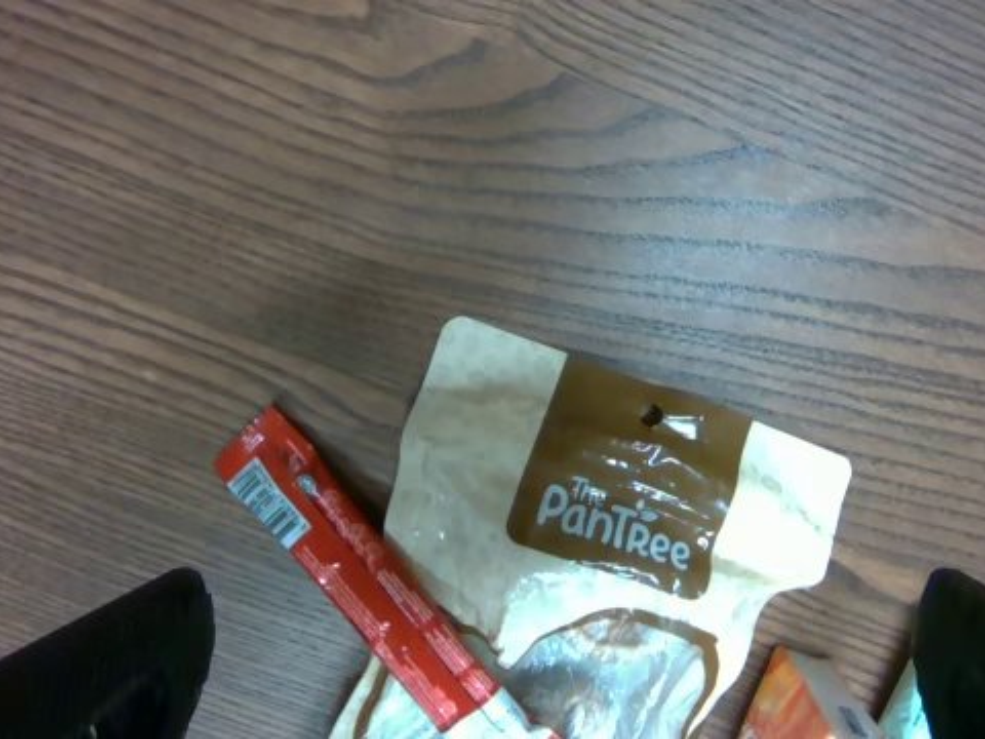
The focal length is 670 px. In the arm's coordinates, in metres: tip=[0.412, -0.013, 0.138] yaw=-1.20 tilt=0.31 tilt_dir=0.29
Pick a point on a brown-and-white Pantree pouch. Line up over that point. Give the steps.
Brown-and-white Pantree pouch: at (606, 516)
Going straight down, the gripper lands at: (538, 415)
Error right in the image ≈ 0.023 m
Error up in the image ≈ -0.032 m
Image right, in the arm's axes = (cos(yaw), sin(yaw)) = (cos(-1.20), sin(-1.20)) = (0.362, -0.932)
Image up, in the arm's axes = (-sin(yaw), cos(yaw)) = (0.932, 0.362)
Move = error right * image right + error up * image up = 0.023 * (0.362, -0.932) + (-0.032) * (0.932, 0.362) = (-0.021, -0.033) m
Goal = tip + move = (0.412, -0.013) + (-0.021, -0.033) = (0.391, -0.046) m
Length of the move = sqrt((-0.021)^2 + (-0.033)^2) = 0.039 m
Lined up before the move (within 0.02 m)? 0.039 >= 0.02, so no
